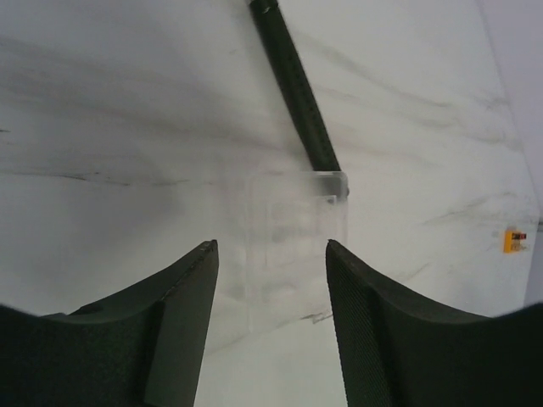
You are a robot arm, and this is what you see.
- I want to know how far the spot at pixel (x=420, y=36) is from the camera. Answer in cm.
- 31.7 cm
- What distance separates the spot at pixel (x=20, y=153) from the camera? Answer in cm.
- 12.1 cm
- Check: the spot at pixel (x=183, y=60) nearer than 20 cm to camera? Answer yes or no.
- yes
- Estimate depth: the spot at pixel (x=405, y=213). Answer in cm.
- 32.4 cm
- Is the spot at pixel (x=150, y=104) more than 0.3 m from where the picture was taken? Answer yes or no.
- no
